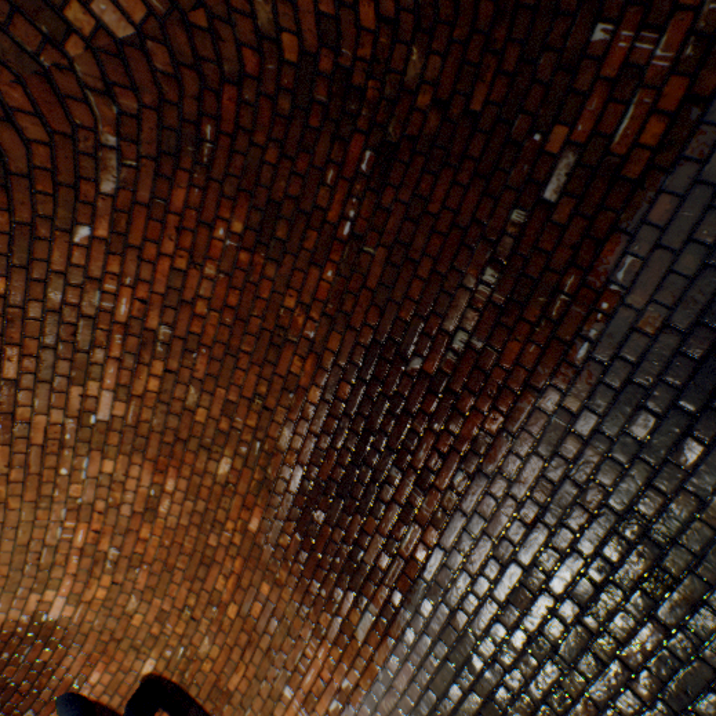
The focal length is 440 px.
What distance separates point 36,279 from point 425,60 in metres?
2.59

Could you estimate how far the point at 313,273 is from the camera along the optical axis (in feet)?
9.10

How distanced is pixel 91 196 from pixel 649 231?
2928 mm

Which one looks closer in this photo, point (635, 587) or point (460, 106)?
point (635, 587)

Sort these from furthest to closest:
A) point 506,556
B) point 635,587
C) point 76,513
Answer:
point 76,513, point 506,556, point 635,587

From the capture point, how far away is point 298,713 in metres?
3.67

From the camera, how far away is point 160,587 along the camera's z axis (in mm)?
4127

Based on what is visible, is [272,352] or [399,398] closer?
[399,398]

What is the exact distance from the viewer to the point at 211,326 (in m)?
3.06

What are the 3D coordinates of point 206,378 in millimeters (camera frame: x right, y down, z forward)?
(-1069, 133, 3235)

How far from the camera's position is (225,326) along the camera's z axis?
3050 mm

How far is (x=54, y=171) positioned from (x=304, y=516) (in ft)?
8.82

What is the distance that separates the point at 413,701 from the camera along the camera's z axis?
2894mm

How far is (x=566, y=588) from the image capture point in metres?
2.14

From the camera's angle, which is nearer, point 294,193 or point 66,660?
point 294,193

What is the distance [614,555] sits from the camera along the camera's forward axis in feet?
6.48

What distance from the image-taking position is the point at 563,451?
208 cm

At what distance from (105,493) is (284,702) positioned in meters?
2.19

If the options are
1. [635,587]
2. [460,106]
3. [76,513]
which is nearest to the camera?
[635,587]

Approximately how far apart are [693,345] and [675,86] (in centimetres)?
103

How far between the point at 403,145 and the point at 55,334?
250cm

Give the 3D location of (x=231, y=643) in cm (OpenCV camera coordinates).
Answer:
(-107, 242, 407)

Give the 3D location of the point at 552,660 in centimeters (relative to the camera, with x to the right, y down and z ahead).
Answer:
(96, 147, 223)
